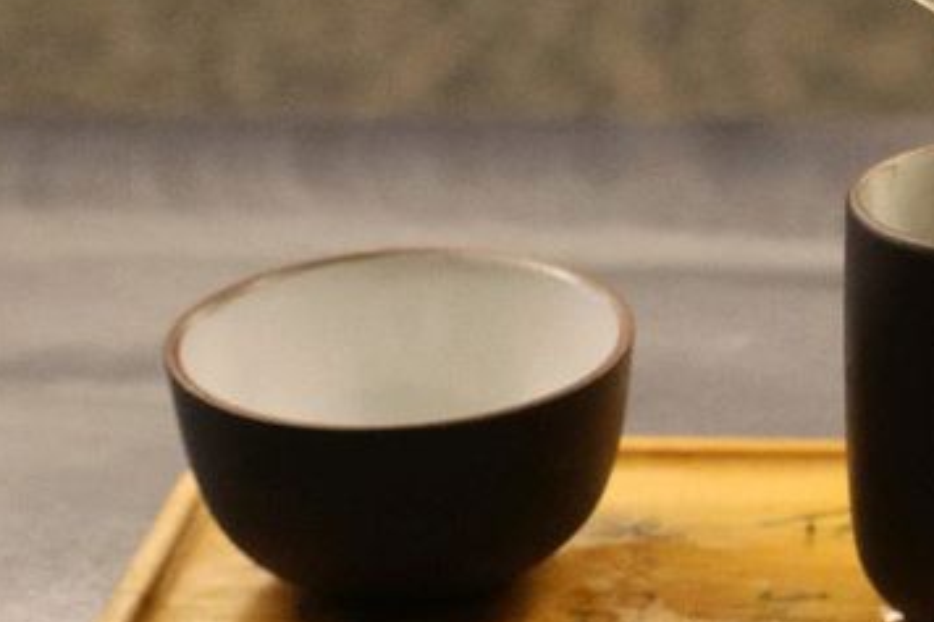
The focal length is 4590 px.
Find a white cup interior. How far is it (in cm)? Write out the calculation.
Pixel: (402, 337)
Endpoints: (171, 352), (628, 321)
Span in pixels = √((628 - 171)² + (352 - 321)²) = 458 px
Physical span ≈ 5.5 cm
Depth = focal length · physical span / span in pixels = 4590 · 5.5 / 458 = 55.1 cm
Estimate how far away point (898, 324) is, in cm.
51.5
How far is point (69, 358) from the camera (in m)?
0.611
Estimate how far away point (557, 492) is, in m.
0.526
